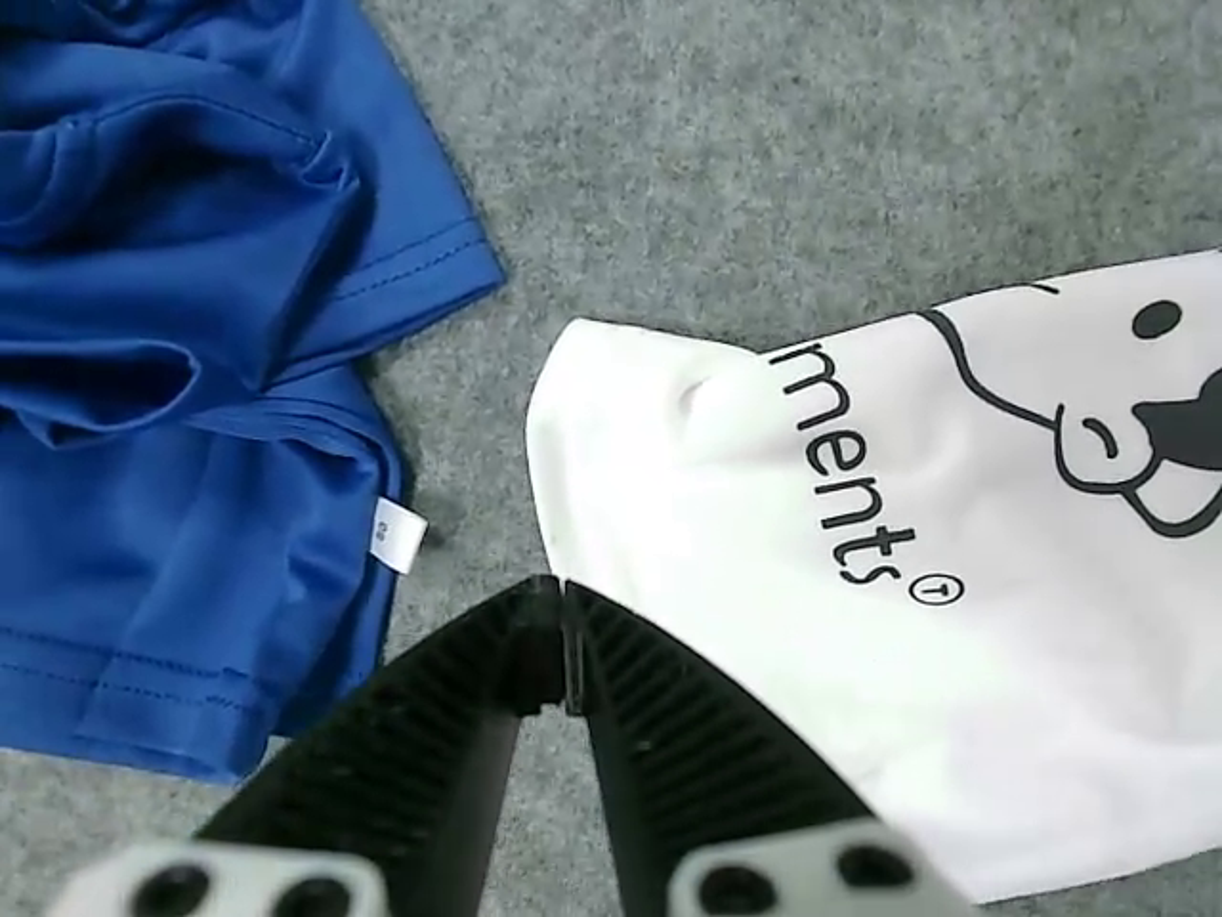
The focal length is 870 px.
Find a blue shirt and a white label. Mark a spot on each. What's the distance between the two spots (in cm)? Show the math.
Blue shirt: pixel (235, 211), depth ≈ 19.7 cm
White label: pixel (396, 539), depth ≈ 20.4 cm
Offset in the image plane ≈ 8.2 cm
Depth offset = 20.4 - 19.7 = 0.7 cm
Distance = √(offset in the image plane² + depth offset²) = √(8.2² + 0.7²) = 8.2 cm
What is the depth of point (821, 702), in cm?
19.1
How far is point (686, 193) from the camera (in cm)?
20.5
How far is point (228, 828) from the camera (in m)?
0.082
